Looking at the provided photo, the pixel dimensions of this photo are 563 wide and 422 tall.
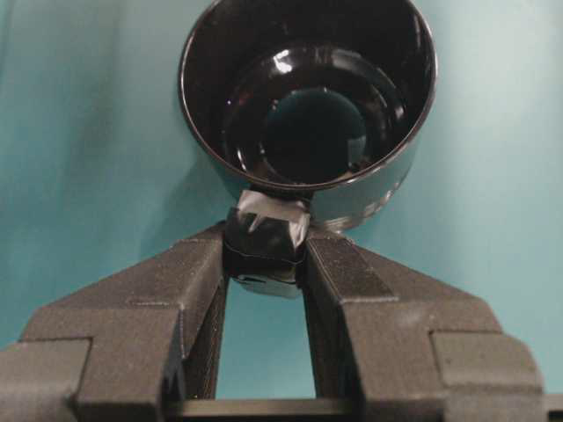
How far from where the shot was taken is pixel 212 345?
0.432ft

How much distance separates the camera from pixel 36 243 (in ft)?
0.70

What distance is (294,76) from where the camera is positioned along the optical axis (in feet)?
0.63

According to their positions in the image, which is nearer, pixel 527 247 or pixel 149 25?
pixel 527 247

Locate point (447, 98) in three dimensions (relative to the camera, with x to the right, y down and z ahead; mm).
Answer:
(70, -43, 222)

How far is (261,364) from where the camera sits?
19.5 cm

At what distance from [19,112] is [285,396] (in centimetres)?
15.5

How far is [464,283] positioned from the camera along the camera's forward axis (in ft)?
0.65

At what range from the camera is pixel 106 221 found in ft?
0.70

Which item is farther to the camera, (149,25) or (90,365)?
(149,25)

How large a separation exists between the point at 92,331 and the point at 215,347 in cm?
5.6

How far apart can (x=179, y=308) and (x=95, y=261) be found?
0.421ft

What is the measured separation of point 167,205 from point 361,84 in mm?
85

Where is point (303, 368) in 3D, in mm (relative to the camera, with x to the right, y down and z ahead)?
(11, 56, 193)

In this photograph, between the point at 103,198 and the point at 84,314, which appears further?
the point at 103,198

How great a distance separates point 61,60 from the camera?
0.24 m

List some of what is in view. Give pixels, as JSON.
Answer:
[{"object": "cup holder", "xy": [309, 97]}]

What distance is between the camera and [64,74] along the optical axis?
235 mm
